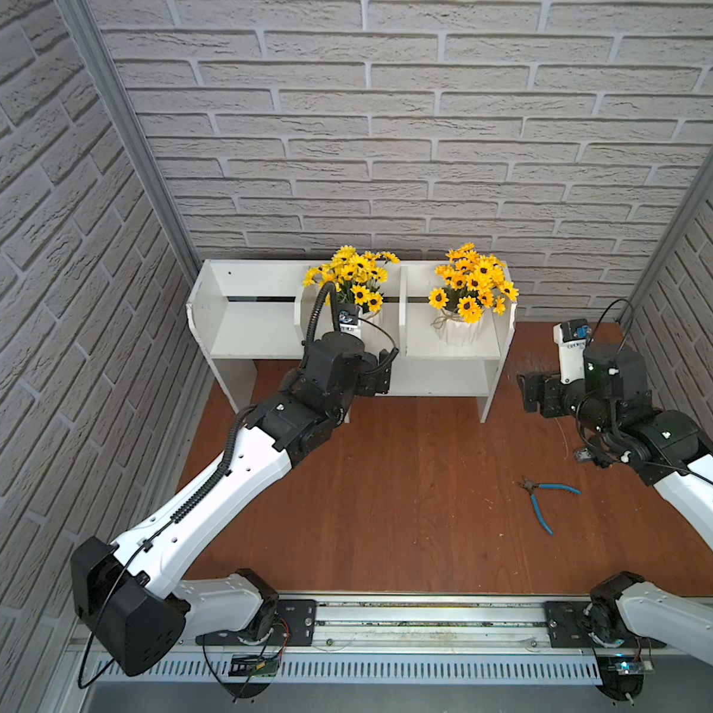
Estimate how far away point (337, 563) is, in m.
0.830
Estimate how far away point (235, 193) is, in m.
1.001
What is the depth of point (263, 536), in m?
0.856
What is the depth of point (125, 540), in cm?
41.3
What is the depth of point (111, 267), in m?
0.823
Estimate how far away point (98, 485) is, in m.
0.800
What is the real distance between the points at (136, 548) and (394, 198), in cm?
84.8
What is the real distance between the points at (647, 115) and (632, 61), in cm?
11.4
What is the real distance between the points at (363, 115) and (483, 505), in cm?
82.8
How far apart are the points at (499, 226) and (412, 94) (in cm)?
36.7
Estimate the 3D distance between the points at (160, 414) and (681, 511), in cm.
102.5
